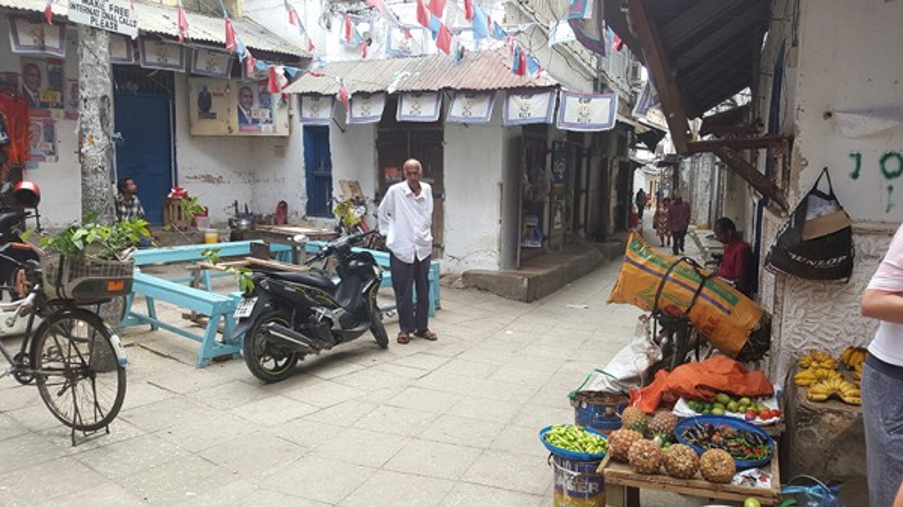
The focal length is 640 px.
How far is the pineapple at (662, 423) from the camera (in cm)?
353.9
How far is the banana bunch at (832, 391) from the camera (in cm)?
351.0
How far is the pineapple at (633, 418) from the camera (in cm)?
355.3
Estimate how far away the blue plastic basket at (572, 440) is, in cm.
324.4
